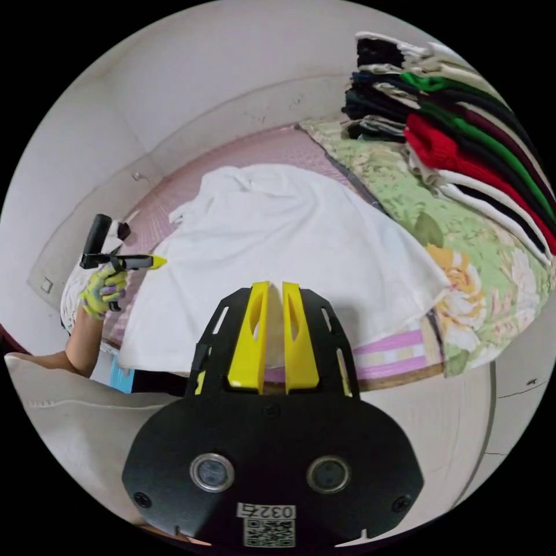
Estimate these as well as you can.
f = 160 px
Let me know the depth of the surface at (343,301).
0.178 meters
